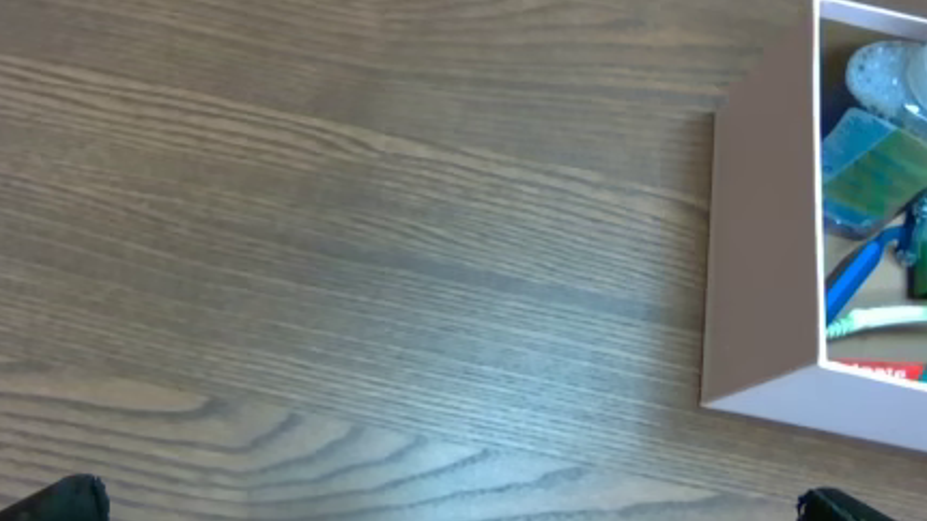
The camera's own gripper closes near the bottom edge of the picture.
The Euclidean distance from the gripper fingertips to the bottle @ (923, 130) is 12.5 inches.
